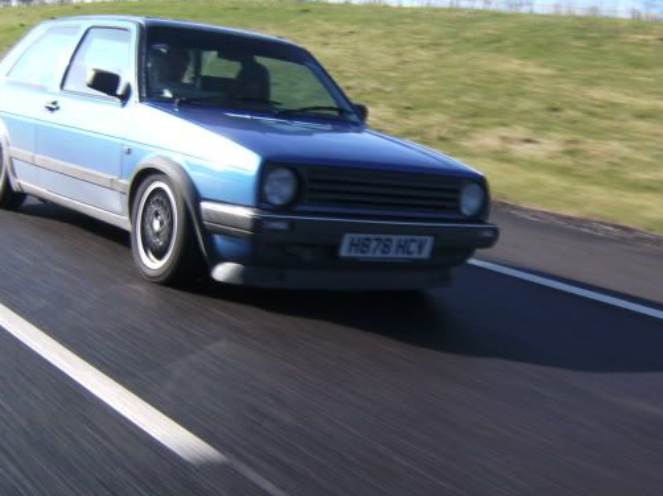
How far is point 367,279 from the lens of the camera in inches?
227

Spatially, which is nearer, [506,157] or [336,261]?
[336,261]

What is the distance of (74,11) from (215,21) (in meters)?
14.4

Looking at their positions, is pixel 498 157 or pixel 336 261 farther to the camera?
pixel 498 157

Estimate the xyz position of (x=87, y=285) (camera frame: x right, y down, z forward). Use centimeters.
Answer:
(-138, 21, 610)

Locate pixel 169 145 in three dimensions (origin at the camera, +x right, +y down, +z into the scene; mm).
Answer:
(-916, -580, 6099)

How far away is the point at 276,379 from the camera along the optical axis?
4.62m

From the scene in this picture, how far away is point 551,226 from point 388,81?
15.8 m

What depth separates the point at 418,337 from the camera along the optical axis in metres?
5.52

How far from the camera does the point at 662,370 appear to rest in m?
5.30

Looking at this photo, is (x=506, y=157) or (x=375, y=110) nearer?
(x=506, y=157)

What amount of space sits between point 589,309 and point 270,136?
7.40 ft

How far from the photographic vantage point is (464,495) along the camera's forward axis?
138 inches

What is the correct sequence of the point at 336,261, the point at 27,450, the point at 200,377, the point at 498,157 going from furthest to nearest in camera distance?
the point at 498,157 > the point at 336,261 > the point at 200,377 > the point at 27,450

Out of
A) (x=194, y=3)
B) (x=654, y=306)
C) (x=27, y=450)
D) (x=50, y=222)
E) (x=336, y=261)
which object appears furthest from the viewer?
(x=194, y=3)

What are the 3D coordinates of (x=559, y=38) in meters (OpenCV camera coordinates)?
(6.44, -5.92, 30.23)

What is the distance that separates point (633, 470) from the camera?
3.86 meters

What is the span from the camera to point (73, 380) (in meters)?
4.38

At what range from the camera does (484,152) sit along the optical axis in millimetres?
16187

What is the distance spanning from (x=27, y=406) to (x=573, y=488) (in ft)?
6.57

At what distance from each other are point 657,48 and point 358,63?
25.3 ft

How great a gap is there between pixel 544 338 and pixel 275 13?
38.2 meters

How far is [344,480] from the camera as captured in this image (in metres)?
3.53
